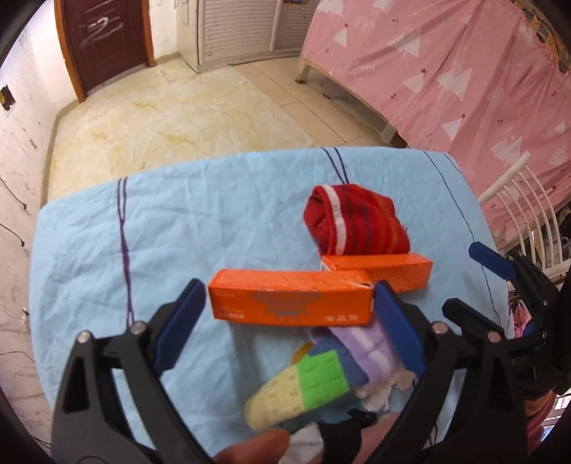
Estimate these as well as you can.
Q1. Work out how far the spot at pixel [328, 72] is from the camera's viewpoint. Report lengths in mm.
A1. About 1304 mm.

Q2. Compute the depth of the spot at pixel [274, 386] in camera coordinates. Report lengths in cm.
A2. Roughly 10.4 cm from the viewpoint.

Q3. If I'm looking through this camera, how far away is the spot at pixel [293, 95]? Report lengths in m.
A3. Looks like 1.498 m.

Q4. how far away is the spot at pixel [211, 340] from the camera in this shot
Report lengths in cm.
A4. The camera is 12.6 cm from the spot at pixel [211, 340].

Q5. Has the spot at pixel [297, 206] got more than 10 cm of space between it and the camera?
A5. Yes.

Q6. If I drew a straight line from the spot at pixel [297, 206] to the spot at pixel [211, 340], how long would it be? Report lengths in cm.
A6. Straight line: 12.3 cm.

